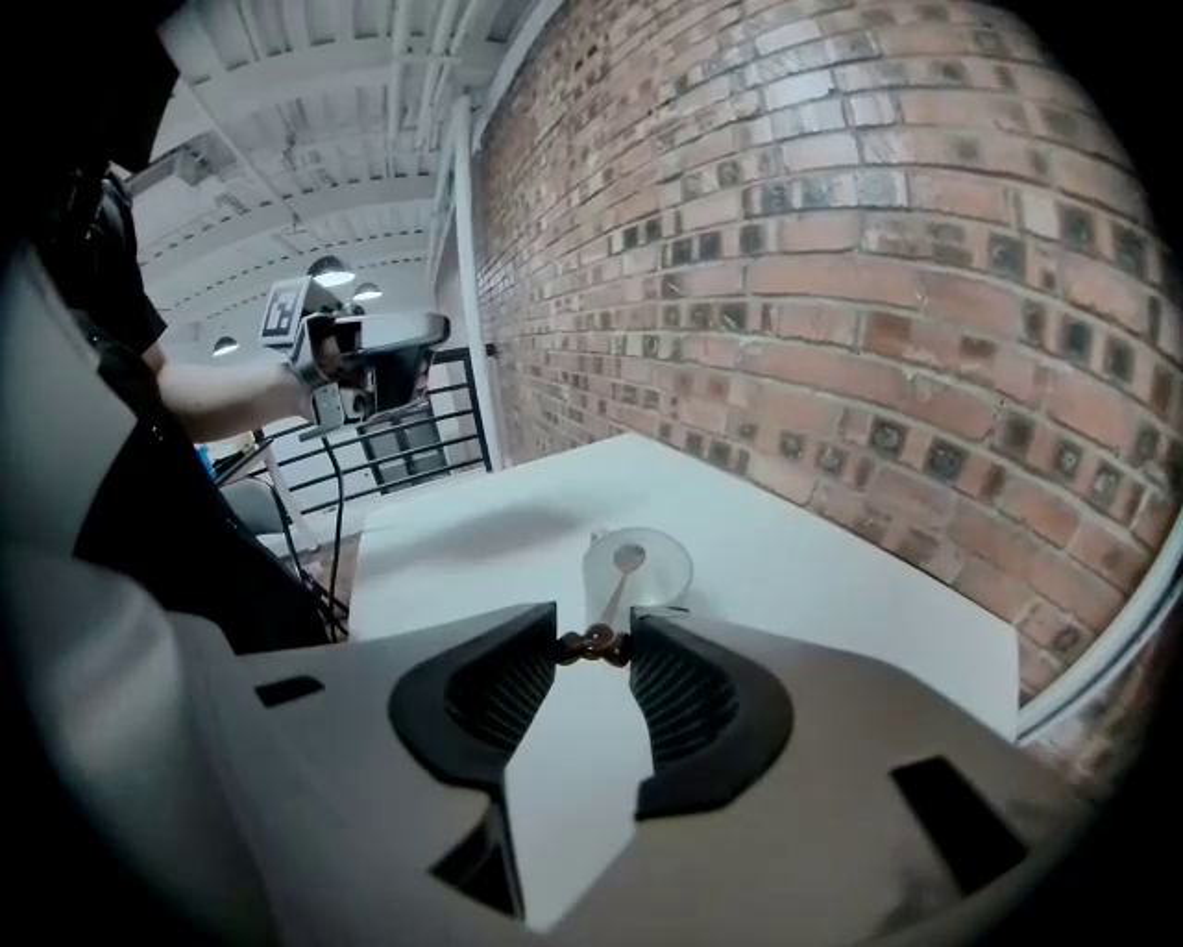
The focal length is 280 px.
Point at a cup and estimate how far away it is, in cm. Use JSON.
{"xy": [653, 568], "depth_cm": 19.3}
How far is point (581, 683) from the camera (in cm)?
19.5
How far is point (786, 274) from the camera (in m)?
0.30
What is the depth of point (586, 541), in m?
0.36
